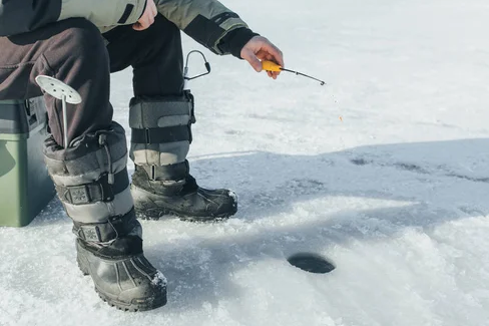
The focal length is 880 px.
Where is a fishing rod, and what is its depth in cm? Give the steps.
Position in the image: (279, 68)
Opposite edges: (262, 63), (325, 82)
Span in the image = √((325 − 262)² + (82 − 63)²) = 66 px
True span ≈ 16.5 cm
Depth = focal length × true span ÷ span in the image = 880 × 16.5 ÷ 66 = 220.0 cm
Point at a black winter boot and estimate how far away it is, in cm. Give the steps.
Position in the image: (106, 219)
Opposite edges: (78, 138), (136, 309)
Span in the image = √((136 − 78)² + (309 − 138)²) = 181 px
True span ≈ 40.3 cm
Depth = focal length × true span ÷ span in the image = 880 × 40.3 ÷ 181 = 195.9 cm
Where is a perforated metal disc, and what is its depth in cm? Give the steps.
Position in the image: (58, 89)
Opposite edges: (36, 77), (81, 101)
Span in the image = √((81 − 36)² + (101 − 77)²) = 51 px
True span ≈ 10.8 cm
Depth = focal length × true span ÷ span in the image = 880 × 10.8 ÷ 51 = 186.4 cm
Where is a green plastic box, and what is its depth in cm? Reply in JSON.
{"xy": [5, 163], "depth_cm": 221.4}
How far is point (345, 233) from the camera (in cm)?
225.8
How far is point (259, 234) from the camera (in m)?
2.256
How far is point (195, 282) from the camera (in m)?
2.037
